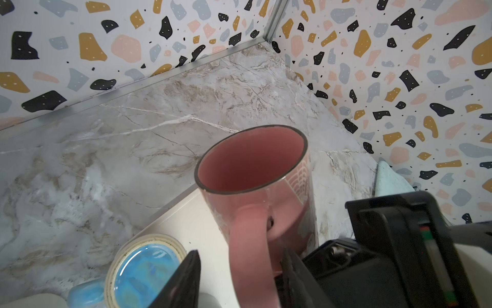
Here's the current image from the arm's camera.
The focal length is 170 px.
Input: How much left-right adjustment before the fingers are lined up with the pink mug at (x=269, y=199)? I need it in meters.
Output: 0.014m to the right.
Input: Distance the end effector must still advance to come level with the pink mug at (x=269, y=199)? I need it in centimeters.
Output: 1.1cm.
